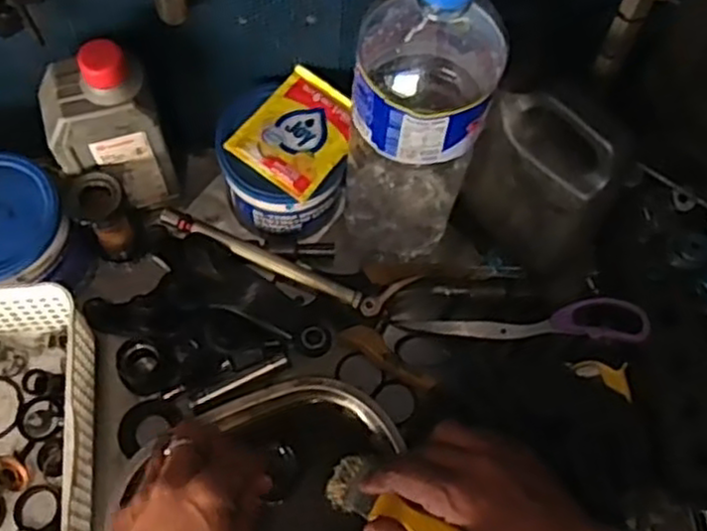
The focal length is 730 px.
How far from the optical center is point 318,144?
0.568 meters

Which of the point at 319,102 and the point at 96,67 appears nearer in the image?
the point at 96,67

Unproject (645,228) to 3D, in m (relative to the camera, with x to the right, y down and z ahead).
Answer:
(0.240, -0.030, 0.605)

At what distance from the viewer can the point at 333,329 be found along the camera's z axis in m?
0.601

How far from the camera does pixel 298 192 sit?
0.553 m

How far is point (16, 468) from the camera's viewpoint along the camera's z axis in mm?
539

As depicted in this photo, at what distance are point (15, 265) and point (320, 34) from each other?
28.5cm

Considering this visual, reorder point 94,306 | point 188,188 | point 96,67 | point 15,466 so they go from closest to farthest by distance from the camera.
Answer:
point 96,67 < point 15,466 < point 94,306 < point 188,188

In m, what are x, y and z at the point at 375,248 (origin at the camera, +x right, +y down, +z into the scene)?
(0.018, -0.014, 0.619)

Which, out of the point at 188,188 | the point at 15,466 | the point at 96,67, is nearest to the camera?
the point at 96,67

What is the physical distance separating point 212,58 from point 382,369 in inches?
11.18

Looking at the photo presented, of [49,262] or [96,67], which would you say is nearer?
[96,67]

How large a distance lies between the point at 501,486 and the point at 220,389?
0.240 metres

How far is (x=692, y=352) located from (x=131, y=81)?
1.500 feet

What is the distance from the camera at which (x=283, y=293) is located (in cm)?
60.7

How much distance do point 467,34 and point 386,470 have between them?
289 mm

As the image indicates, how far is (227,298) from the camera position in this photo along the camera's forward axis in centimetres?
58.0

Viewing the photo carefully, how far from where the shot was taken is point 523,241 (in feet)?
1.952

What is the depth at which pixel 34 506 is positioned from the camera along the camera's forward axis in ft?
1.766

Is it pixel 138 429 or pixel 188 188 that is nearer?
pixel 138 429

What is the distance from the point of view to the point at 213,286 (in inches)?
23.01

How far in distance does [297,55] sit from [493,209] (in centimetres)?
20.0

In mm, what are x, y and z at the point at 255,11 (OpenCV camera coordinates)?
(-72, -186, 532)
